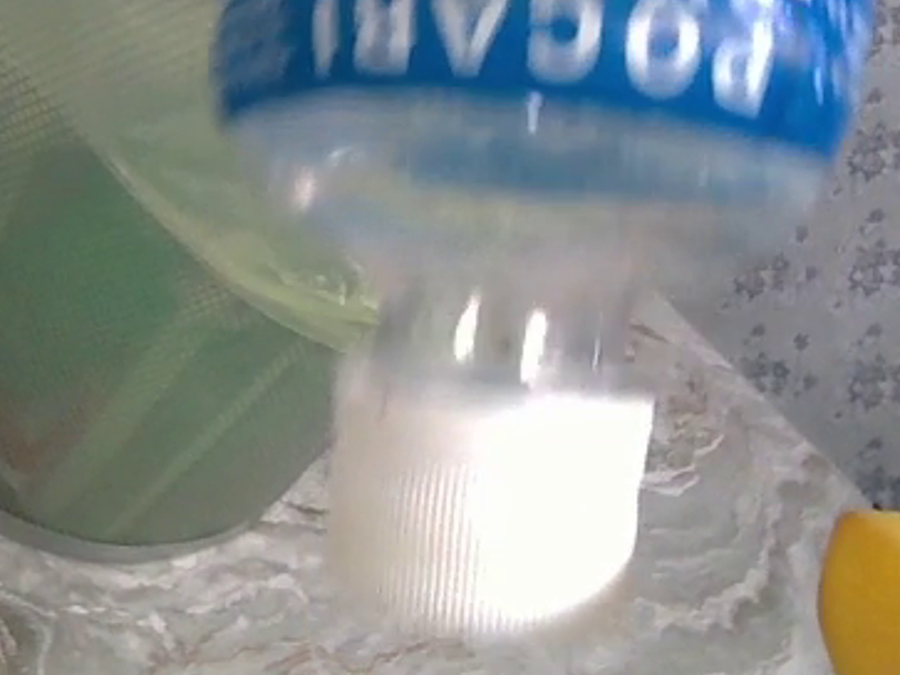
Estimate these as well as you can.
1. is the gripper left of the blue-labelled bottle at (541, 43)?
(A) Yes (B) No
A
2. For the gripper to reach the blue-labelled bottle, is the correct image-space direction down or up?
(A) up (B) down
A
